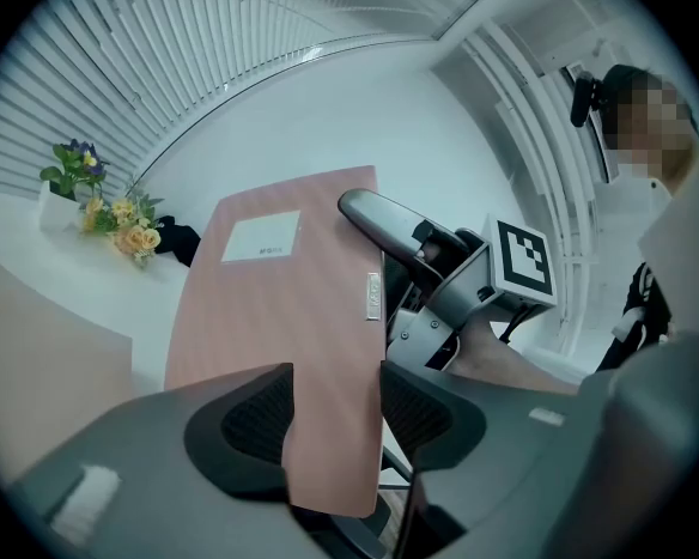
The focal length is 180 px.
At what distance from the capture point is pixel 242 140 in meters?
0.466

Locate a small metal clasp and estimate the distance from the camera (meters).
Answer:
[371,295], 0.127 meters

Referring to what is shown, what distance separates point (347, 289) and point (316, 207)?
94 mm

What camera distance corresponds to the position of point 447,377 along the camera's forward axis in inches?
2.81

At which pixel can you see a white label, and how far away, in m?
(261,235), 0.171 m

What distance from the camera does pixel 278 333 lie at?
13.0cm

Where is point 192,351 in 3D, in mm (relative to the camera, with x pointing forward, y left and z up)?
(122, 137, -64)

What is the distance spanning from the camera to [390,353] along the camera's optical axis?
118 millimetres

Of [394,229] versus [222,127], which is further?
[222,127]

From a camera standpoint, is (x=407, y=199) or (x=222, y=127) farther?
(x=407, y=199)

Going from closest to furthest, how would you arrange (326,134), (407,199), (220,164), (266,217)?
(266,217)
(220,164)
(326,134)
(407,199)

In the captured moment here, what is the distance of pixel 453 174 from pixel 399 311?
3.846 feet

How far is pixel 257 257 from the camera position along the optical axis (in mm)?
160

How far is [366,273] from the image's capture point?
133 millimetres

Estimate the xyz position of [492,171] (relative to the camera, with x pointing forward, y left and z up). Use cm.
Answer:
(105.8, -111.5, 82.2)

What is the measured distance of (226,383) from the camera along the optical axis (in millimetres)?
62

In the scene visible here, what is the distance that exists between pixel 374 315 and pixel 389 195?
2.613 feet

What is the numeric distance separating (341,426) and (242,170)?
79.5 centimetres

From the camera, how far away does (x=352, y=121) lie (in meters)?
0.671
